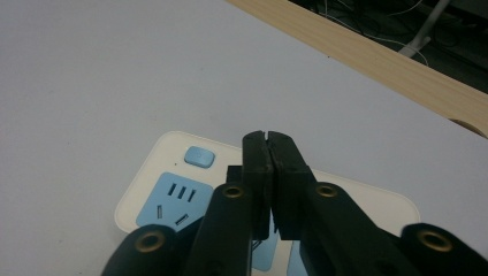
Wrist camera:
Q: How far from the camera would you say the blue switch is?
A: About 158 millimetres.
Q: Please estimate the real-world length of the blue switch, taking its longest visible dimension.
A: About 18 millimetres.
Q: Could you tell me the width of the blue switch?
A: About 12 millimetres.
